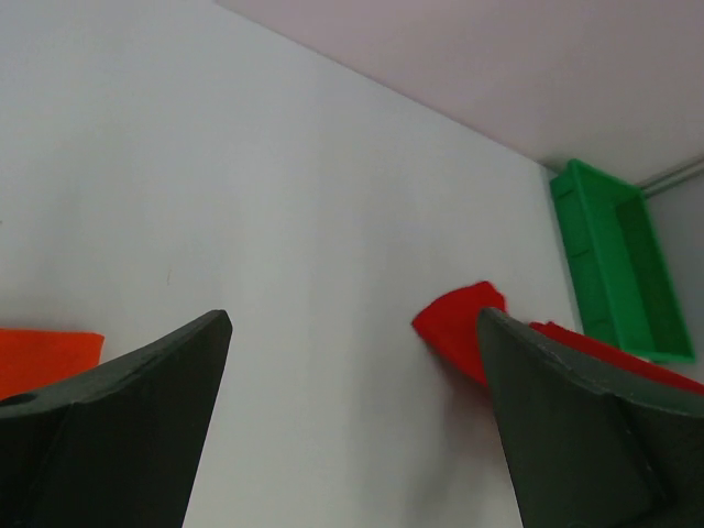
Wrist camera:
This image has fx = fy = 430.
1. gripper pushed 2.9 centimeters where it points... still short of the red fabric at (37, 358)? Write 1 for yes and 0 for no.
1
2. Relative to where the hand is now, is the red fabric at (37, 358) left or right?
left
